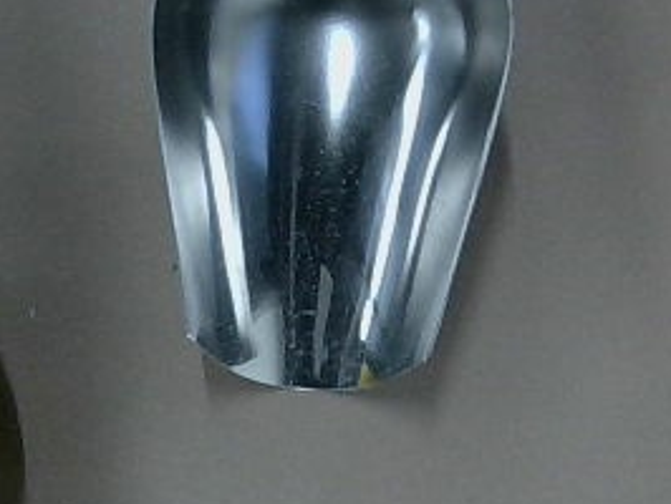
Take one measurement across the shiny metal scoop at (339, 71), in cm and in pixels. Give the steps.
Real span ≈ 9.6 cm
Edges: (157, 71), (505, 71)
Span in pixels = 505 − 157 = 348 px
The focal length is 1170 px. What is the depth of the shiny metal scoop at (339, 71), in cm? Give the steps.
Distance = focal length × real span ÷ span in pixels = 1170 × 9.6 ÷ 348 = 32.3 cm
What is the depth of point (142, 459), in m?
0.36
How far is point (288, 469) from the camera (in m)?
0.36
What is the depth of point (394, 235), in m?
0.33
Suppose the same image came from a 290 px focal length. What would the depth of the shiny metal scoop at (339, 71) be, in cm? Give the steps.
Distance = focal length × real span ÷ span in pixels = 290 × 9.6 ÷ 348 = 8.0 cm
